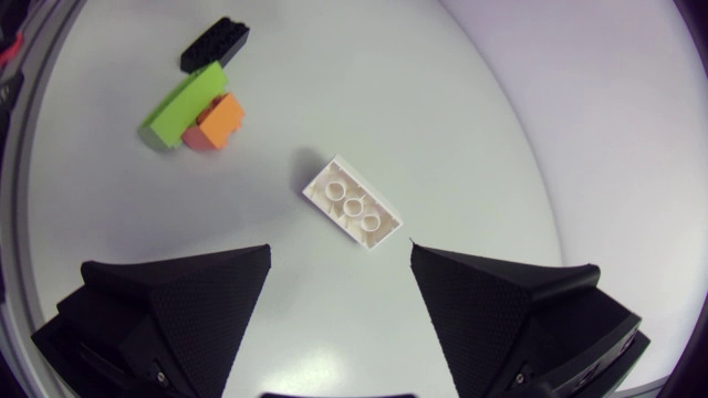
- farther from camera (the green brick at pixel (183, 105) vs the white brick at pixel (352, 205)): the white brick
- more remote of the spot at pixel (245, 299) and the spot at pixel (333, 21): the spot at pixel (333, 21)
- Euclidean distance the spot at pixel (547, 85) to the green brick at pixel (183, 105): 29 in
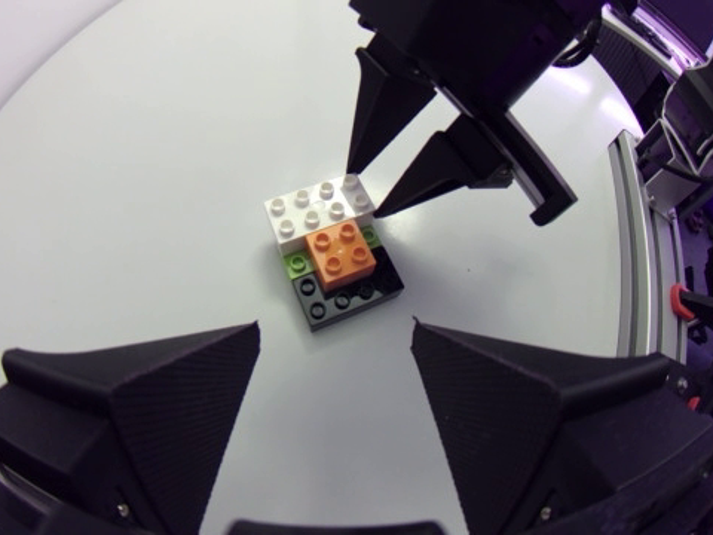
- farther from camera (the table at pixel (97, 193) vs the spot at pixel (257, 439)): the table at pixel (97, 193)
- more remote of the spot at pixel (110, 140) and the spot at pixel (409, 109): the spot at pixel (110, 140)
- Euclidean distance the spot at pixel (260, 147) to the table at pixel (97, 193): 6 in
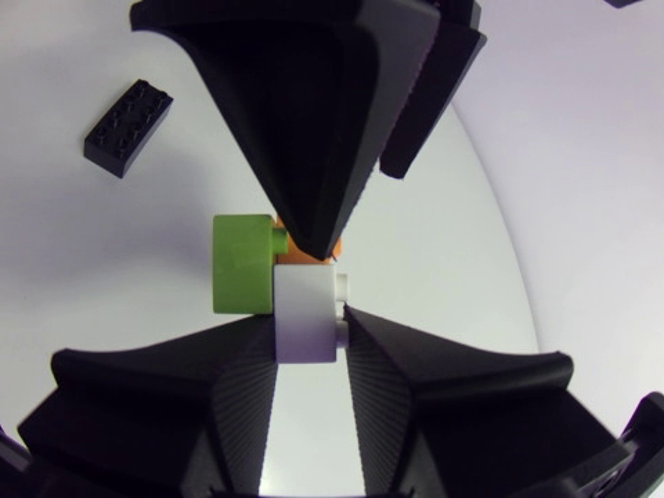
- farther from camera (the spot at pixel (293, 191) vs the green brick at pixel (240, 260)): the green brick at pixel (240, 260)
- more remote of the black brick at pixel (129, 127) and the white brick at pixel (305, 317): the black brick
- Euclidean distance the black brick at pixel (129, 127) to the green brick at pixel (240, 260): 5 in
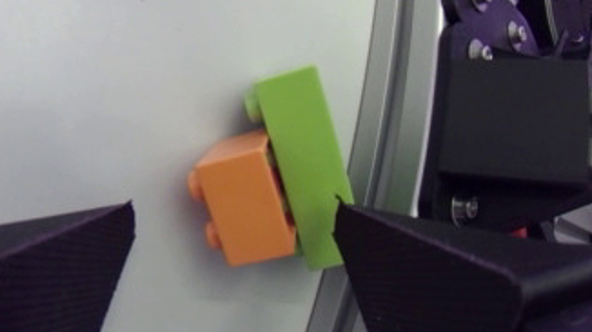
- farther from camera (the spot at pixel (266, 93) vs the spot at pixel (342, 287)): the spot at pixel (342, 287)
- more remote of the spot at pixel (260, 218) and the spot at pixel (255, 22): the spot at pixel (255, 22)
- Euclidean distance the spot at pixel (260, 218) to the spot at pixel (382, 167): 3 in
